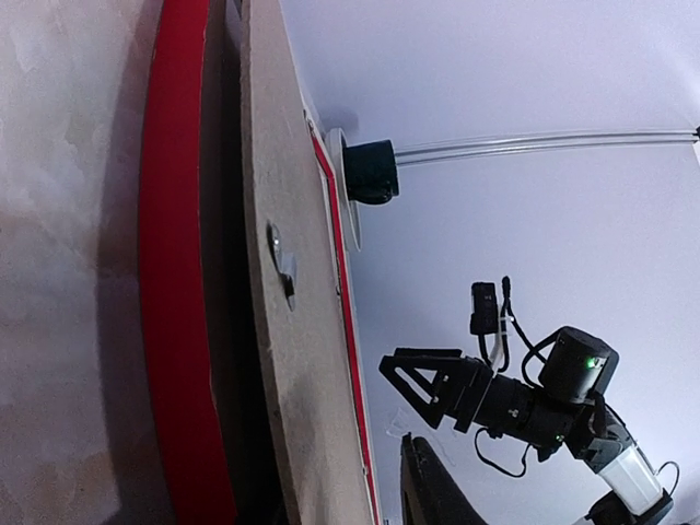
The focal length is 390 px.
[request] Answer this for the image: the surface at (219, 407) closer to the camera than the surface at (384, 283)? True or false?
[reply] True.
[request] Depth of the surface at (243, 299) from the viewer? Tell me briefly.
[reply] The camera is 0.12 meters from the surface at (243, 299).
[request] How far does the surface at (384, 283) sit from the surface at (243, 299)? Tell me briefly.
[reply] Around 0.64 meters, point to point.
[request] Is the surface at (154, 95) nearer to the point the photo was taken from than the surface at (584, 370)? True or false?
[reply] True.
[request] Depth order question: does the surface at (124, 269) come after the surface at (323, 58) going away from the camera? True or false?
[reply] False.
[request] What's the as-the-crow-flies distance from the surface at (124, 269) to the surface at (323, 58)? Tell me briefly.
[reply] Looks like 0.45 meters.
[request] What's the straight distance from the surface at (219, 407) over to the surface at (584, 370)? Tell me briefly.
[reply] Approximately 0.34 meters.
